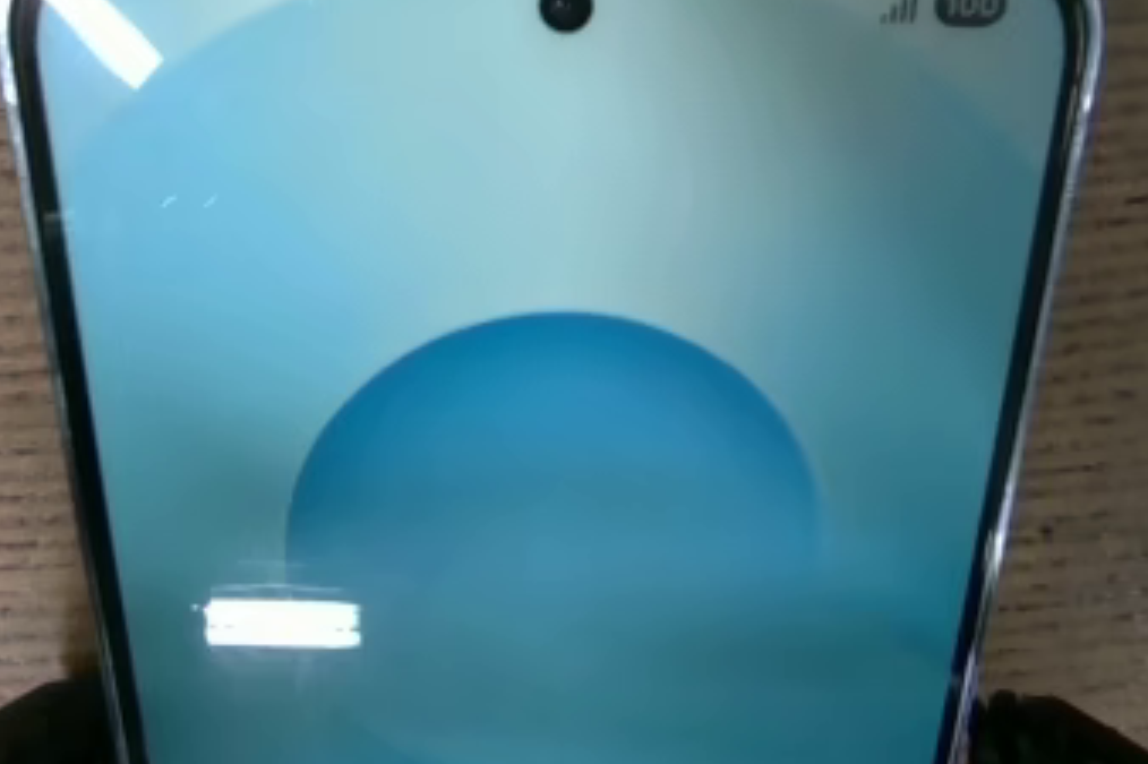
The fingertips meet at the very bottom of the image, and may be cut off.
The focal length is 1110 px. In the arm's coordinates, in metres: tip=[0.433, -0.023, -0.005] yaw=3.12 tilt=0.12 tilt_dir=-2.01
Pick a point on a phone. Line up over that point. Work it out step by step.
Phone: pixel (551, 202)
Going straight down, the gripper lands at: (554, 745)
Error right in the picture ≈ 0.000 m
Error up in the picture ≈ 0.048 m
Picture right, in the arm's axes = (cos(yaw), sin(yaw)) = (cos(3.12), sin(3.12)) = (-1.000, 0.022)
Picture up, in the arm's axes = (-sin(yaw), cos(yaw)) = (-0.022, -1.000)
Move = error right × picture right + error up × picture up = 0.000 × (-1.000, 0.022) + 0.048 × (-0.022, -1.000) = (-0.001, -0.048) m
New position = tip + move = (0.433, -0.023) + (-0.001, -0.048) = (0.432, -0.071) m
Length of the move = √((-0.001)² + (-0.048)²) = 0.048 m
Lined up already (within 0.02 m)? 0.048 ≥ 0.02, so no
